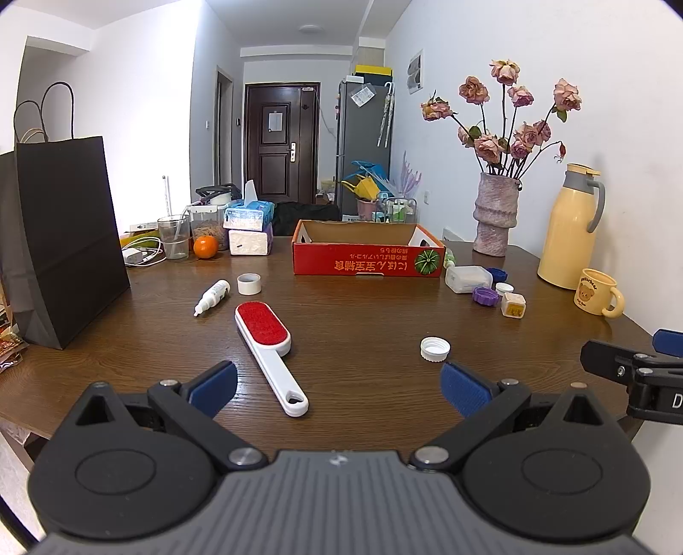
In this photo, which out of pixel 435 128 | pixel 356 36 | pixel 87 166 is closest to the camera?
pixel 87 166

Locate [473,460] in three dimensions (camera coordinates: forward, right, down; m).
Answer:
(0.055, 0.028, 0.037)

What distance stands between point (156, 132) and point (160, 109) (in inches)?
8.54

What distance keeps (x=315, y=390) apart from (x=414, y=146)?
242.4cm

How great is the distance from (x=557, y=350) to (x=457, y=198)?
140.2 cm

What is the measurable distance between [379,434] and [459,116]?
176.0 centimetres

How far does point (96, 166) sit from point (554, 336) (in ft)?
2.866

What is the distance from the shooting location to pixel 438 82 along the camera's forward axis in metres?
1.734

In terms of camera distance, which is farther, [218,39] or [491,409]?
[218,39]

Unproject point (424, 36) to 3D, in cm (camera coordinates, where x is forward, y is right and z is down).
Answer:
(182.9, 64.1, -188.6)

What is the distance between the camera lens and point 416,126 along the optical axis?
2266 mm

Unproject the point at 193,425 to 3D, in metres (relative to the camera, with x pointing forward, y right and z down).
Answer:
(0.068, -0.037, 0.035)

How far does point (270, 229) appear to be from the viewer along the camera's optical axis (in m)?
0.832

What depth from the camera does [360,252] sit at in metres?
0.640

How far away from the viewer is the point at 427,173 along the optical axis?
82.61 inches

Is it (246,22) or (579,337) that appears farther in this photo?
(246,22)

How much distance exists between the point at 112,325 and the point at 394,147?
299.9cm

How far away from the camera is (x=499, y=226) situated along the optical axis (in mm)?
807

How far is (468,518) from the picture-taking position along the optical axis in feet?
0.130

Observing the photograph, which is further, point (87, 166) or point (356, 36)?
point (356, 36)

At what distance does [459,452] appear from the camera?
0.197 ft

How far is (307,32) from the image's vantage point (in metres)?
3.180

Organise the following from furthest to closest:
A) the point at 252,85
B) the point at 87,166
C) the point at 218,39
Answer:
the point at 252,85
the point at 218,39
the point at 87,166
